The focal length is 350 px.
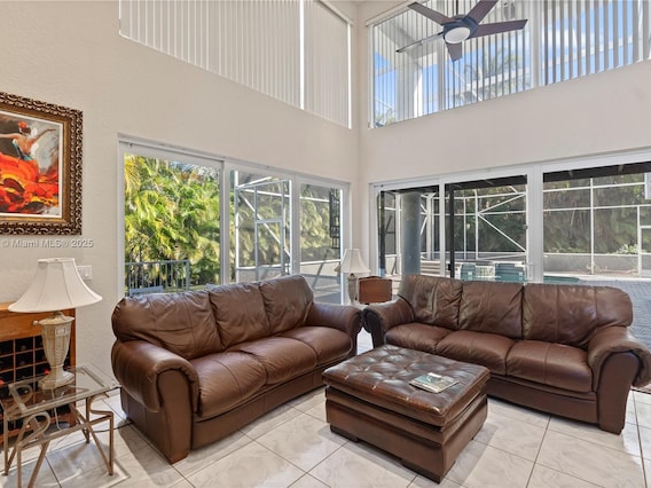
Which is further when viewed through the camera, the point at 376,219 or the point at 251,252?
the point at 376,219

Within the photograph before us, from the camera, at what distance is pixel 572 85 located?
12.9 ft

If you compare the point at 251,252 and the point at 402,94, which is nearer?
the point at 251,252

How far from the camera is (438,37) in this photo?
3.44 meters

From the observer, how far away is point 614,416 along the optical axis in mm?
2447

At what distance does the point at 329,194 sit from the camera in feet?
17.9

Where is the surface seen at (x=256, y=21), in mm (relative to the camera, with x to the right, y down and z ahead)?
(-848, -2707, 4186)

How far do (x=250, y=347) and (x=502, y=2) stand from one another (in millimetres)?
5034

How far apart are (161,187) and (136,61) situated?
1137mm

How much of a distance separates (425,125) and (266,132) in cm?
229

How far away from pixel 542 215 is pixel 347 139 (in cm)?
291

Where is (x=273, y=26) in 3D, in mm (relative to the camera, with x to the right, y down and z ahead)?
(-671, -2770, 4404)

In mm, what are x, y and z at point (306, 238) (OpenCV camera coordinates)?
(-279, -74, 4985)

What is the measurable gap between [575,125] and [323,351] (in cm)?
366

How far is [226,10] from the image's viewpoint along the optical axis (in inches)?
151

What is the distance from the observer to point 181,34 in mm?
3467

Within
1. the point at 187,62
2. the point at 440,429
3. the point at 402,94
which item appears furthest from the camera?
the point at 402,94

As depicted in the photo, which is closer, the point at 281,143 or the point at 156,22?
the point at 156,22

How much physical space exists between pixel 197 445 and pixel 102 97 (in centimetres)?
283

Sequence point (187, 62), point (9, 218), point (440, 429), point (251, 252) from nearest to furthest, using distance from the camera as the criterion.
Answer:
1. point (440, 429)
2. point (9, 218)
3. point (187, 62)
4. point (251, 252)

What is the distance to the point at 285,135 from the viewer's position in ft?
14.9

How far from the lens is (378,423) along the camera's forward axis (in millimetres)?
2180

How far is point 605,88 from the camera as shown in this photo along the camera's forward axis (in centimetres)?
375
